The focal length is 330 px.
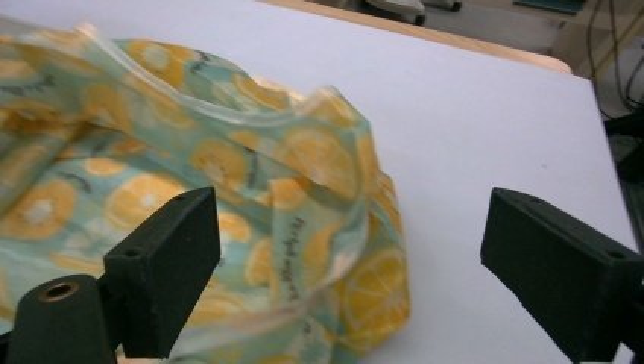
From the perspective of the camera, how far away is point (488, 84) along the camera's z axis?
341 mm

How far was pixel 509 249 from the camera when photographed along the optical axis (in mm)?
86

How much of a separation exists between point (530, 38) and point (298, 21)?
1.744 meters

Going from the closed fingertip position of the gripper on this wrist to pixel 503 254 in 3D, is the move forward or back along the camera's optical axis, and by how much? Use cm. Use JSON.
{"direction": "back", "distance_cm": 2.4}

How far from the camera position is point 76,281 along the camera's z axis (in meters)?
0.061

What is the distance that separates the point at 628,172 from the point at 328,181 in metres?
1.380

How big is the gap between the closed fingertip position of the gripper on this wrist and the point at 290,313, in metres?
0.044

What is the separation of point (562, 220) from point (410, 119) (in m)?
0.234

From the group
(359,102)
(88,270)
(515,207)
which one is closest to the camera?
(515,207)

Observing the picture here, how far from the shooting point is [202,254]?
88mm

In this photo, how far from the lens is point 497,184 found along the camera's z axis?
0.254m

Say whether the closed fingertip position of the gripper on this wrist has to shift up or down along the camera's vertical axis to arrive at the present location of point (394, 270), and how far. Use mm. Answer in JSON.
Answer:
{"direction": "down", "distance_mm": 37}

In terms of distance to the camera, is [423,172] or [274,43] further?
[274,43]

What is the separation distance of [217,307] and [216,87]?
12.5 cm

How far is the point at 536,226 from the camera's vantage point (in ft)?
0.251

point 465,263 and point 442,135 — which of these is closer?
point 465,263

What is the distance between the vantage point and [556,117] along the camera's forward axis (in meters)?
0.312

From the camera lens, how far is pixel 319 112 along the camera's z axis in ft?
0.551

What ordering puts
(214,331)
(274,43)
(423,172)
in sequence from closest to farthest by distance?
(214,331), (423,172), (274,43)

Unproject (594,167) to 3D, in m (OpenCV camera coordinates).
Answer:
(0.227, -0.012, 0.271)

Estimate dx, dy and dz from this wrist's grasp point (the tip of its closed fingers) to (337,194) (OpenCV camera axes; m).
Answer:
(0.000, 0.000, 0.062)

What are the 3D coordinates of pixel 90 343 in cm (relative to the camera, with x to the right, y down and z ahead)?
(-3.4, 2.4, 4.8)

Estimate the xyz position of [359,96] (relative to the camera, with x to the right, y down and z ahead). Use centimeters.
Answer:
(3.6, -8.1, 31.5)

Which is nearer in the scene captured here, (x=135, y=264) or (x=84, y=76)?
(x=135, y=264)

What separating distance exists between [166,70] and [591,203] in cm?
31.6

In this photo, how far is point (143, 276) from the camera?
2.49 inches

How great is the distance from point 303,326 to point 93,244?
0.158 metres
